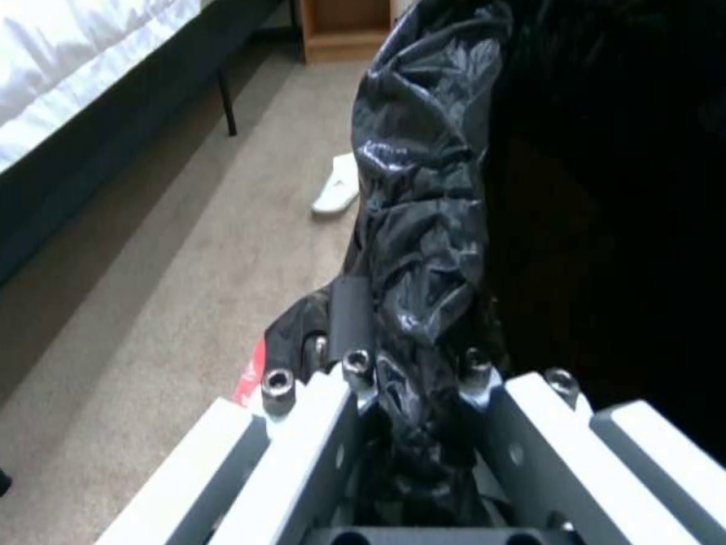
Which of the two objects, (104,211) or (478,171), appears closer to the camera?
(478,171)

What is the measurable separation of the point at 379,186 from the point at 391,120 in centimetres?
1.6

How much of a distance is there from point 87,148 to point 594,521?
31.91 inches

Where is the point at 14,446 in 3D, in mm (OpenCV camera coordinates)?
(-512, 191, 568)

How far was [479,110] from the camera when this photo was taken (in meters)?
0.114

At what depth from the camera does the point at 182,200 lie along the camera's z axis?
1.016 meters

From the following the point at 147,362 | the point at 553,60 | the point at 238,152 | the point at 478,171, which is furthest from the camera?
the point at 238,152

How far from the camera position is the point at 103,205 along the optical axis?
3.346ft

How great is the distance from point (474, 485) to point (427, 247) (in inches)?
1.76

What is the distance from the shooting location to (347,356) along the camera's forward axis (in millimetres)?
98

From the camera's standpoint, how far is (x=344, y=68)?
1.675m

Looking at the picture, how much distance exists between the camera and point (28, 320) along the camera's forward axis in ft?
2.434

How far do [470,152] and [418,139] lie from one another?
15 mm

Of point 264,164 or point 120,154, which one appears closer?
point 120,154

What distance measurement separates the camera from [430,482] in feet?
0.305

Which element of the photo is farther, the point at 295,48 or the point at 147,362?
the point at 295,48

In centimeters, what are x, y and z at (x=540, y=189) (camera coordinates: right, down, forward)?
(8.8, -3.1, 19.9)

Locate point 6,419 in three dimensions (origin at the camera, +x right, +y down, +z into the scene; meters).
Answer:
(-0.550, 0.171, 0.598)

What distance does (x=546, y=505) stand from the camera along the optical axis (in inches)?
3.04

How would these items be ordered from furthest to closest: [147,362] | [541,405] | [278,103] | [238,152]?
[278,103] → [238,152] → [147,362] → [541,405]

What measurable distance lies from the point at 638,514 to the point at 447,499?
0.129ft

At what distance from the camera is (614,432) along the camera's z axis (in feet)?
0.260

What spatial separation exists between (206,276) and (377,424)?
78.6 centimetres
